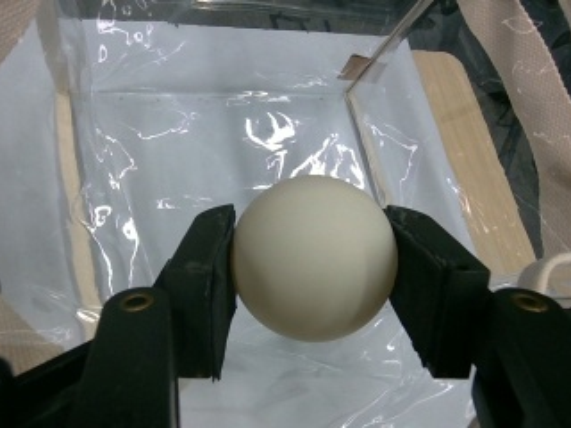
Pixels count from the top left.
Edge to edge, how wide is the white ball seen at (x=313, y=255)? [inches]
about 1.5 in
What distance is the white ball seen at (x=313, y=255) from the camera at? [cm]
about 8.1 cm
